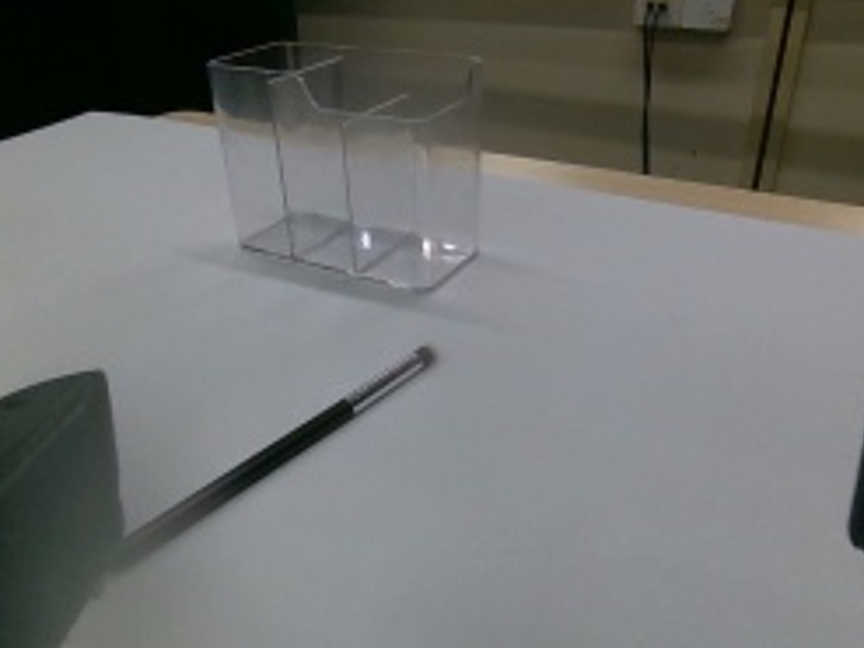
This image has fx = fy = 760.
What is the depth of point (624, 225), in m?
0.427
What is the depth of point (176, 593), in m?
0.220
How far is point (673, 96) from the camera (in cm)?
143.9
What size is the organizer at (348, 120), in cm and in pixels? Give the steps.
Physical size ~ 13.1 cm
Opposite edges: (226, 163), (478, 169)
Apparent size = sqrt((478 - 226)**2 + (169 - 163)**2) = 252 px
